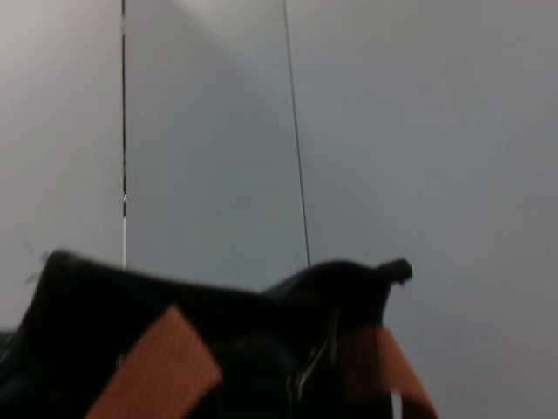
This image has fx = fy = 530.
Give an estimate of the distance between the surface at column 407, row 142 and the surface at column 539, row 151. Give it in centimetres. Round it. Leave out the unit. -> 14
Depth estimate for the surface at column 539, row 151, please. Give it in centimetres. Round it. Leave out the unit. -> 52
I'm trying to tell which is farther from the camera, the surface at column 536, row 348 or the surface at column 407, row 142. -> surface at column 407, row 142
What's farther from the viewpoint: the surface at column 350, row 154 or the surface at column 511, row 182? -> surface at column 350, row 154
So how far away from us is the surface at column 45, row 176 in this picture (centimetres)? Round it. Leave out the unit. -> 90
